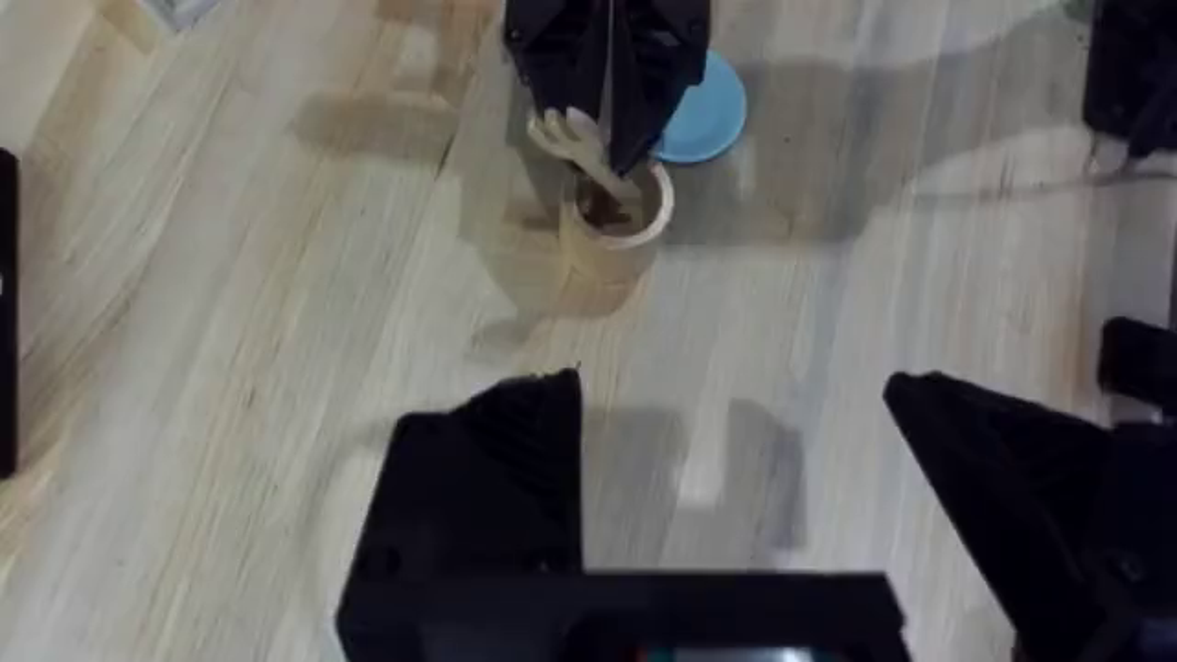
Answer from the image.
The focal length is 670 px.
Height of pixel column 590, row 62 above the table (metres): 0.116
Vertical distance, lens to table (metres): 0.371
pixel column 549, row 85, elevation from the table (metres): 0.113
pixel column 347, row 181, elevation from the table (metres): 0.000
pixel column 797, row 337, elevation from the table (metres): 0.000
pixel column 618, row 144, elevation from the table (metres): 0.109
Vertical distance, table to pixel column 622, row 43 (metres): 0.123
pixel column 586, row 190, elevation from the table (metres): 0.047
